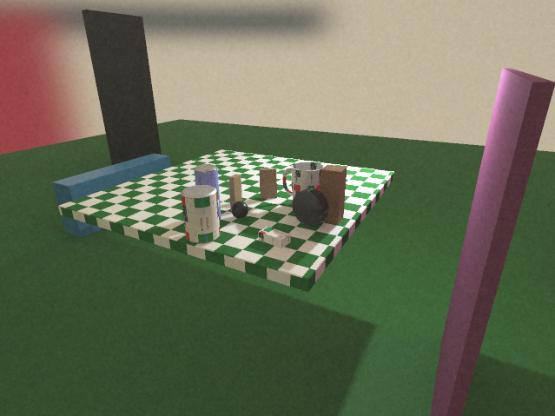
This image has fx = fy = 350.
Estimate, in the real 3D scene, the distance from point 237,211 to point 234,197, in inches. Approx. 2.2 in
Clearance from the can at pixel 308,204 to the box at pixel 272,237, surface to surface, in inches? Approx. 3.4 in
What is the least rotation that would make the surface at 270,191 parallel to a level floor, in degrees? Approx. 90°
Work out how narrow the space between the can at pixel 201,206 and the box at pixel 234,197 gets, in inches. Approx. 4.2 in
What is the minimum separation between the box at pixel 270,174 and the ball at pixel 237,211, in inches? Approx. 4.5 in
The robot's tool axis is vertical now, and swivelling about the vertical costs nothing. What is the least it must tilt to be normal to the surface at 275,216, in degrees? Approx. 0°
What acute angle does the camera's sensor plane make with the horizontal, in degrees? Approx. 67°
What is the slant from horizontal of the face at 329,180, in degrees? Approx. 90°
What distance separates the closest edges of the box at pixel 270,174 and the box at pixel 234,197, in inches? Approx. 3.2 in
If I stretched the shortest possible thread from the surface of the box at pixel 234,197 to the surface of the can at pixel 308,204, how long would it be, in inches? Approx. 5.9 in
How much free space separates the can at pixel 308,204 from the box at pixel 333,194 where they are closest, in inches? Approx. 0.3 in
